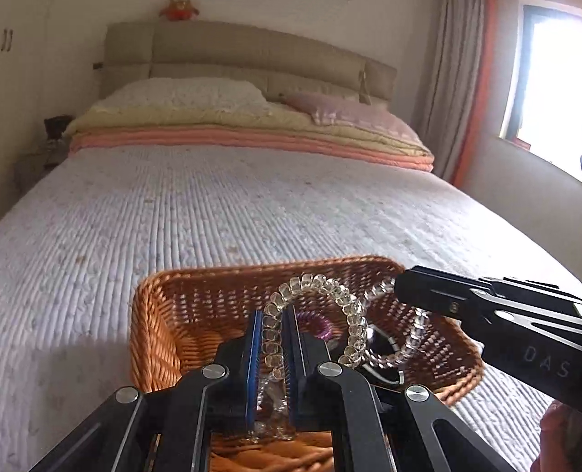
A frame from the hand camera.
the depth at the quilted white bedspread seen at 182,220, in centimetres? 44.1 cm
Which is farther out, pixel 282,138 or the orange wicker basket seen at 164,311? pixel 282,138
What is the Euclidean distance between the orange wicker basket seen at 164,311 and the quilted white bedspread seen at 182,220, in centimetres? 24.9 cm
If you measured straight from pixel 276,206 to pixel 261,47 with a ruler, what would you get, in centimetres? 127.3 cm
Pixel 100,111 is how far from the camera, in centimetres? 77.1 cm
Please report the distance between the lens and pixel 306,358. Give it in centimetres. 8.3 cm
